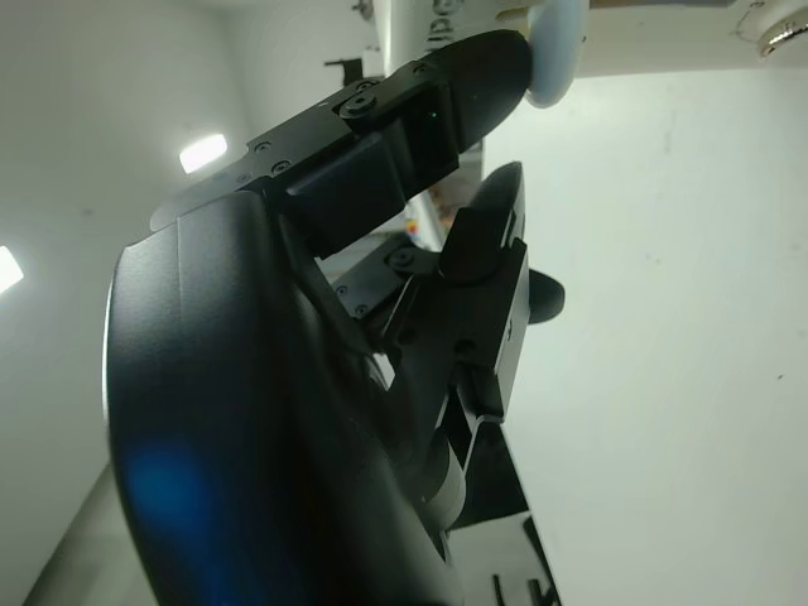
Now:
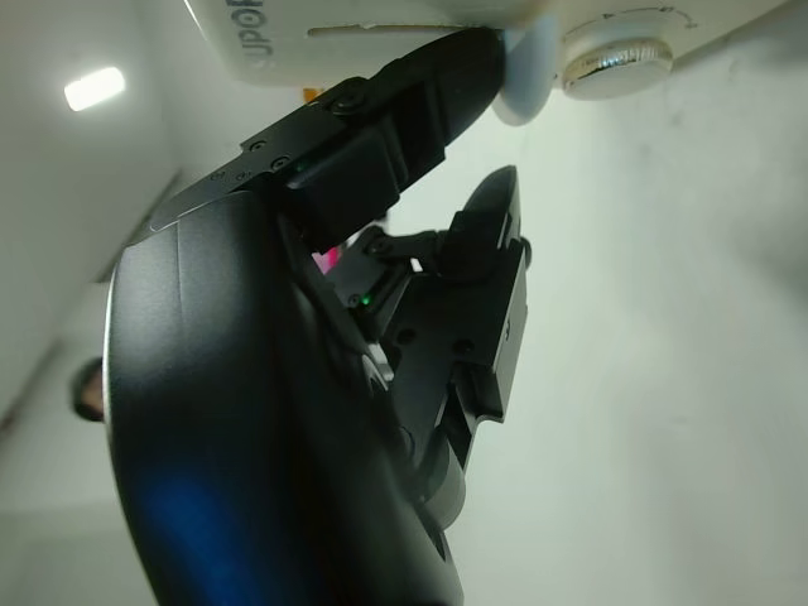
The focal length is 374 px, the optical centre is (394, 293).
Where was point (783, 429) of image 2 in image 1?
out of view
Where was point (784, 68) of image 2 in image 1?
out of view
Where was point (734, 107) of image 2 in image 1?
out of view
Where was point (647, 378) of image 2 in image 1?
out of view
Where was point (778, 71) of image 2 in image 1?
out of view
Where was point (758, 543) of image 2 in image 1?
out of view
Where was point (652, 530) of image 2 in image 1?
out of view
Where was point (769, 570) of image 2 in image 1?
out of view
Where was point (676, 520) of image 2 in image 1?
out of view
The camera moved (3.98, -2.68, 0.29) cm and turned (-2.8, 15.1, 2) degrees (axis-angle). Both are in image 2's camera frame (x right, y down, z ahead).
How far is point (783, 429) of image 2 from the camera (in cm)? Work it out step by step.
Same point in image 1: out of view, so can't triangulate
Depth ≈ 12.6 cm
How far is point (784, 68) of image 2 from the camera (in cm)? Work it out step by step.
Same point in image 1: out of view, so can't triangulate
Depth ≈ 10.8 cm
